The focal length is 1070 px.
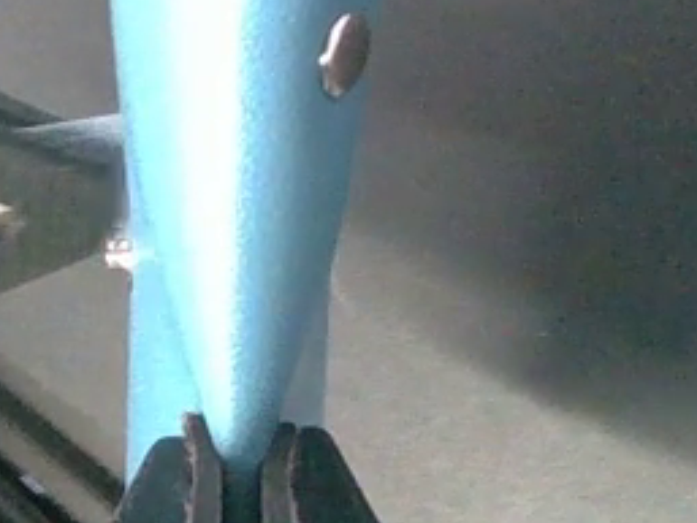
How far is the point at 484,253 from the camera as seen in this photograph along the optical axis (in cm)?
21.3

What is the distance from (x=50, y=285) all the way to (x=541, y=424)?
14.1 centimetres

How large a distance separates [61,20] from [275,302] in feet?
0.751

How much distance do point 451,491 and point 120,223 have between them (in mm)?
89

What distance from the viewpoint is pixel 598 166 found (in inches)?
7.95

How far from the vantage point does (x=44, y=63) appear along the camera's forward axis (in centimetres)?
29.0

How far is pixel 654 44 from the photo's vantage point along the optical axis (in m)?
0.196

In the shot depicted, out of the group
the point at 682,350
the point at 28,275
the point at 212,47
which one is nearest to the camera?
the point at 212,47

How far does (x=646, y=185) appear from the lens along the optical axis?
0.197 m

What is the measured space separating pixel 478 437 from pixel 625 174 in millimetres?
57

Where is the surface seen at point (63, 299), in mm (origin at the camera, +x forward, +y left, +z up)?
(280, 76, -10)

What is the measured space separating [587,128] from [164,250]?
0.436 ft

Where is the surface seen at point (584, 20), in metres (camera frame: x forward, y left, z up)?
(0.204, -0.044, 0.046)

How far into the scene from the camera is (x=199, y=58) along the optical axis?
76mm

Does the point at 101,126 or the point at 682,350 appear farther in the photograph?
the point at 682,350

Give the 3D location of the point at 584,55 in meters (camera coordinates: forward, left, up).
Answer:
(0.204, -0.044, 0.039)

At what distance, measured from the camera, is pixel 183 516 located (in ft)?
0.264

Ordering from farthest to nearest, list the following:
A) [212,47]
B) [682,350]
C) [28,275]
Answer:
[682,350]
[28,275]
[212,47]

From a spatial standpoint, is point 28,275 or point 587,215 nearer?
point 28,275

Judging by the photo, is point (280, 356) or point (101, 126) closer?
point (280, 356)

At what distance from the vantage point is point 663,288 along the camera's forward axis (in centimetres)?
19.5

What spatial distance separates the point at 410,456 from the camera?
22.0 cm
